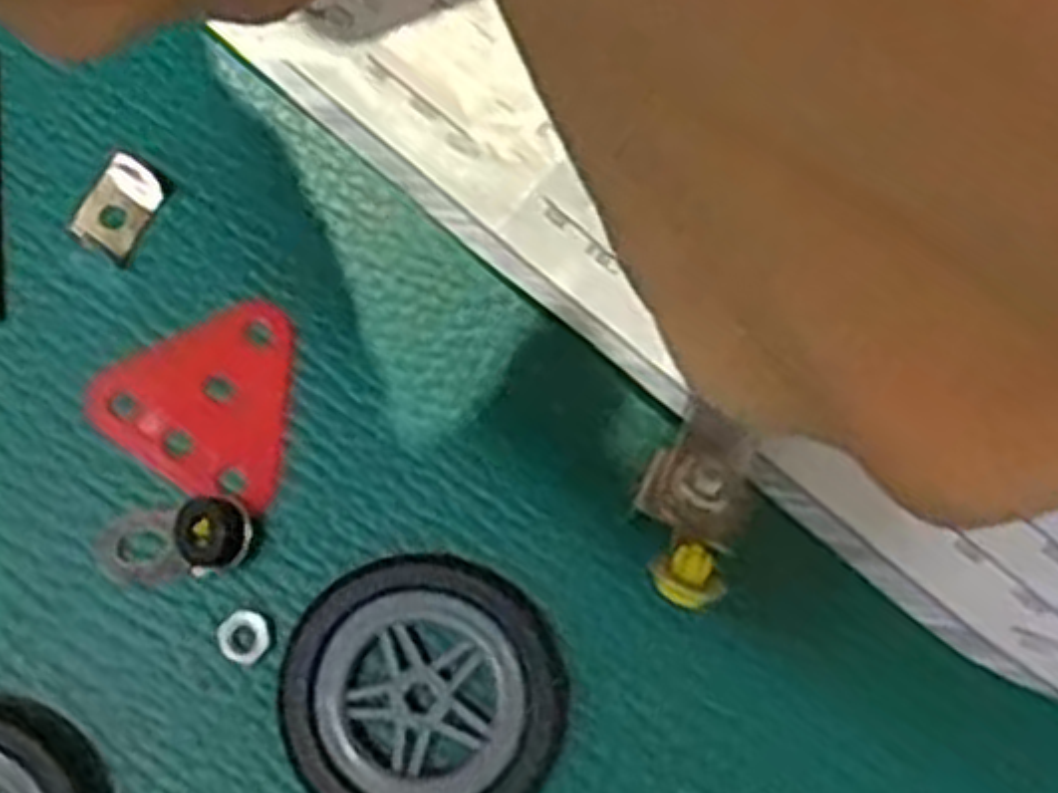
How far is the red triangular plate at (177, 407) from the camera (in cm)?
20.8
